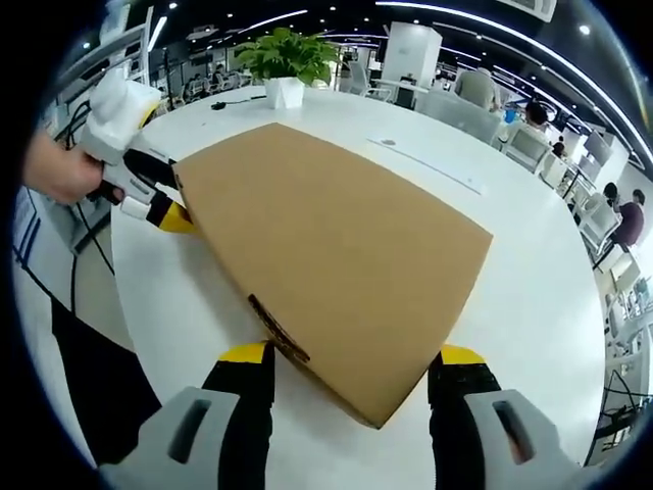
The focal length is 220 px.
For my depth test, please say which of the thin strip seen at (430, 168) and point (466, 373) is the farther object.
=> The thin strip seen at (430, 168) is farther.
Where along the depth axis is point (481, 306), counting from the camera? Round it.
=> 21 cm or so.
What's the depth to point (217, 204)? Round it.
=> About 14 cm.
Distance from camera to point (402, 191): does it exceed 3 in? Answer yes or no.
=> yes
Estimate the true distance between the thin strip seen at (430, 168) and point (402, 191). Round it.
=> The distance is about 31 cm.
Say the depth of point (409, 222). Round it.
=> Depth: 14 cm.
